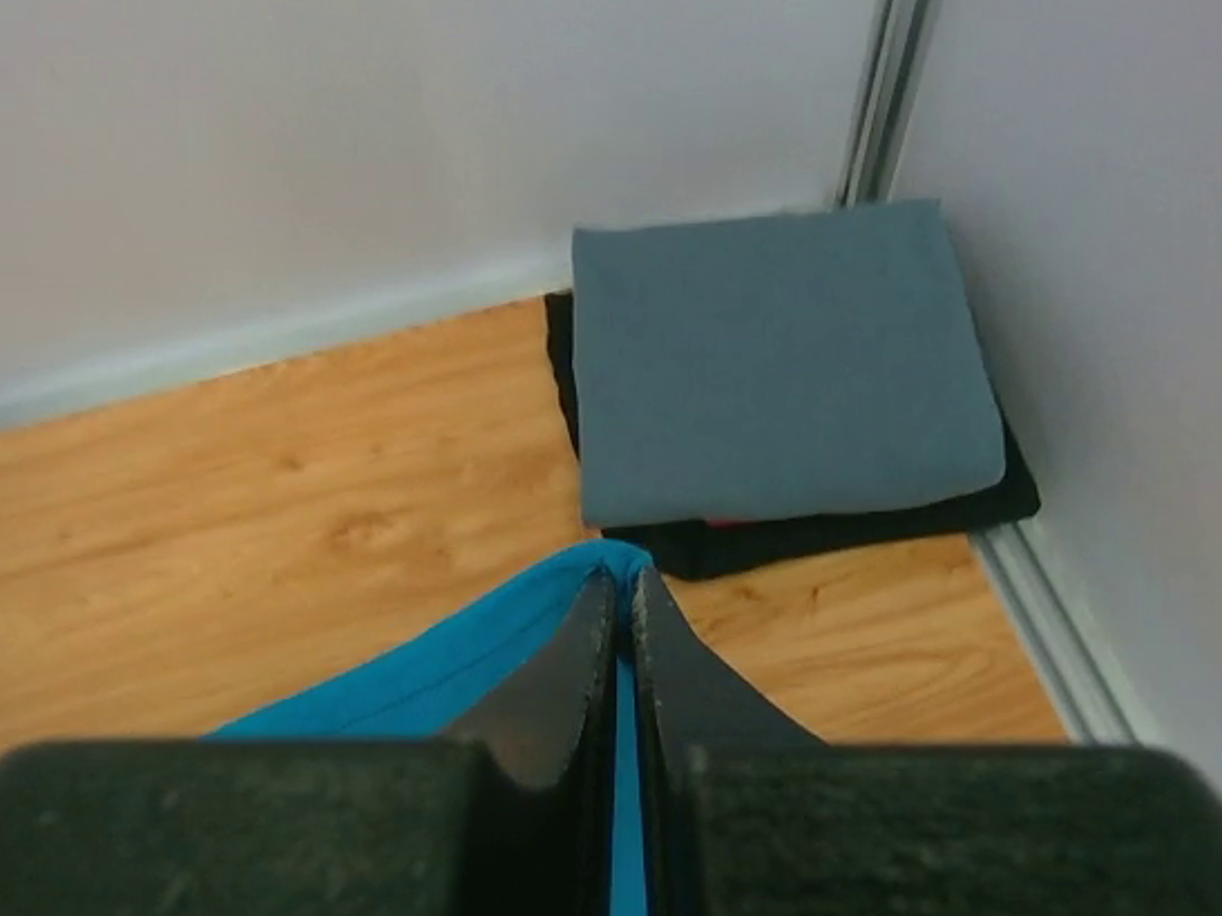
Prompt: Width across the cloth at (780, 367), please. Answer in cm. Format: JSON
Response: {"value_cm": 22.8}

